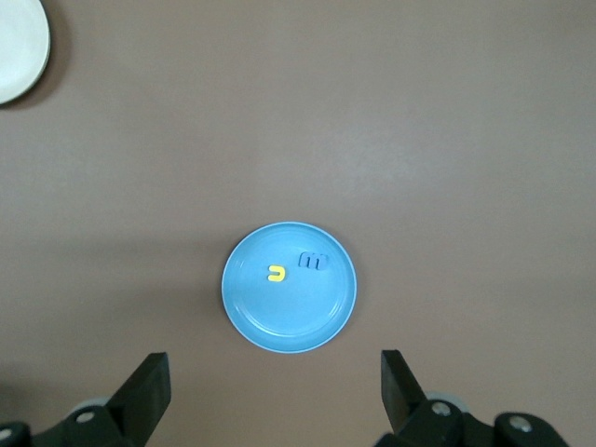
### Along the gripper's forward direction, how far do the fingertips have left to the blue plate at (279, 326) in meters?
0.375 metres.

